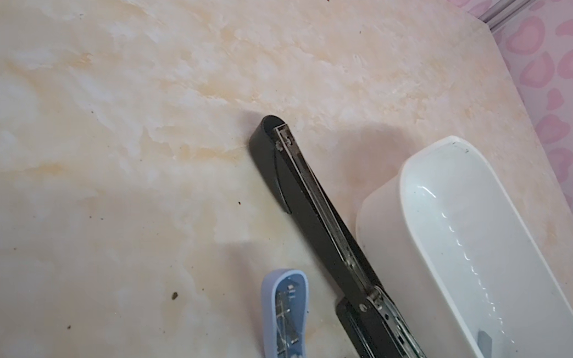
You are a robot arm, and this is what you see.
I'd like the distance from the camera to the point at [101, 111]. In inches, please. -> 9.0 in.
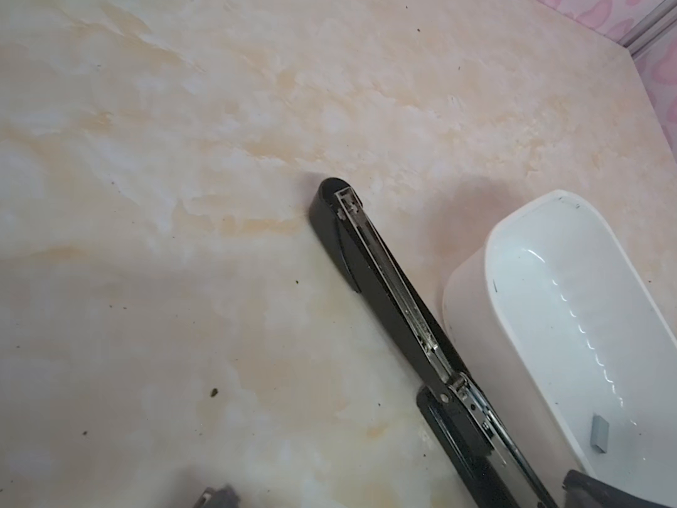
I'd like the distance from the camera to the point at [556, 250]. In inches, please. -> 13.6 in.
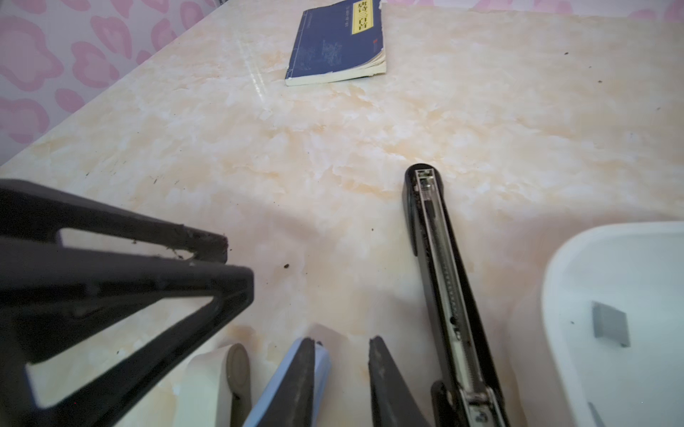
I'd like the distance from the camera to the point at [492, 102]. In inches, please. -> 10.0 in.
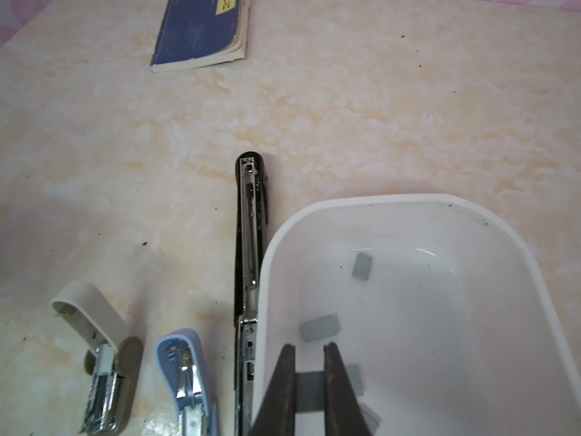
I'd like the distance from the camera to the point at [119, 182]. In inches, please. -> 11.1 in.
